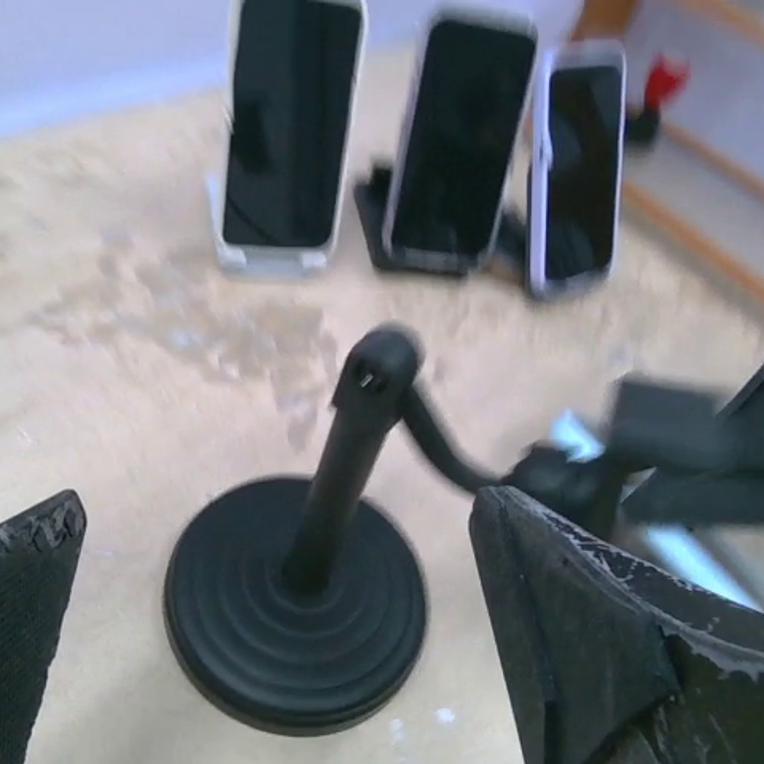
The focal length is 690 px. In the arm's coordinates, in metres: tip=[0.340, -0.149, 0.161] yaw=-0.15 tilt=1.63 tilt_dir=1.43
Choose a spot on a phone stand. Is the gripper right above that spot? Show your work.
Phone stand: pixel (295, 608)
Where the gripper would land: (230, 741)
Gap right in the image ≈ 0.019 m
Gap up in the image ≈ 0.045 m
Image right, in the arm's axes = (cos(yaw), sin(yaw)) = (cos(-0.15), sin(-0.15)) = (0.989, -0.149)
Image up, in the arm's axes = (-sin(yaw), cos(yaw)) = (0.149, 0.989)
Move = gap right × image right + gap up × image up = 0.019 × (0.989, -0.149) + 0.045 × (0.149, 0.989) = (0.025, 0.042) m
Goal = tip + move = (0.340, -0.149) + (0.025, 0.042) = (0.365, -0.107) m
Distance to move = √(0.025² + 0.042²) = 0.049 m
Lined up (within 0.02 m)? 0.049 ≥ 0.02, so no
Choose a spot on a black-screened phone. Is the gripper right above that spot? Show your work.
Black-screened phone: pixel (295, 56)
Where the gripper would land: (230, 741)
Gap right in the image ≈ -0.007 m, after correcting for the viewing angle (in raw pixels, the point is right of the landing spot)
Gap up in the image ≈ 0.305 m
Image right, in the arm's axes = (cos(yaw), sin(yaw)) = (cos(-0.15), sin(-0.15)) = (0.989, -0.149)
Image up, in the arm's axes = (-sin(yaw), cos(yaw)) = (0.149, 0.989)
Move = gap right × image right + gap up × image up = -0.007 × (0.989, -0.149) + 0.305 × (0.149, 0.989) = (0.039, 0.303) m
Goal = tip + move = (0.340, -0.149) + (0.039, 0.303) = (0.379, 0.154) m
Distance to move = √(0.039² + 0.303²) = 0.305 m
Lined up (within 0.02 m)? 0.305 ≥ 0.02, so no
